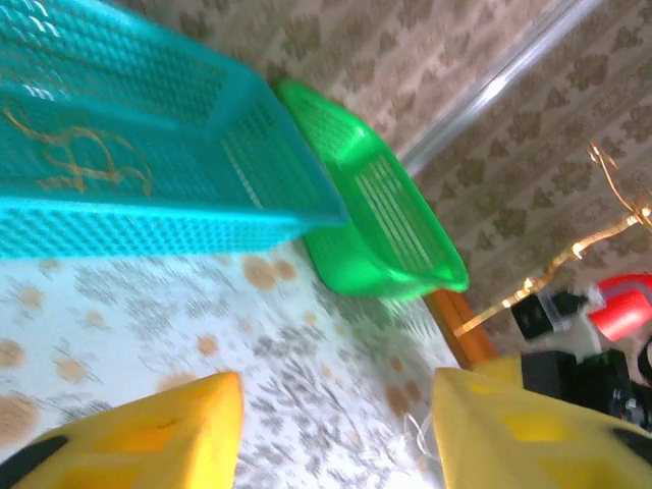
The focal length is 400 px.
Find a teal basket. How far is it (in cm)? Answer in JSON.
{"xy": [146, 145], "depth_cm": 44.0}
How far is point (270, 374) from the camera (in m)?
0.36
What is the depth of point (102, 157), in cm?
38.5
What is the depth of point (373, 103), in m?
0.76
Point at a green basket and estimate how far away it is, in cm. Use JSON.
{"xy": [392, 252], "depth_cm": 67.7}
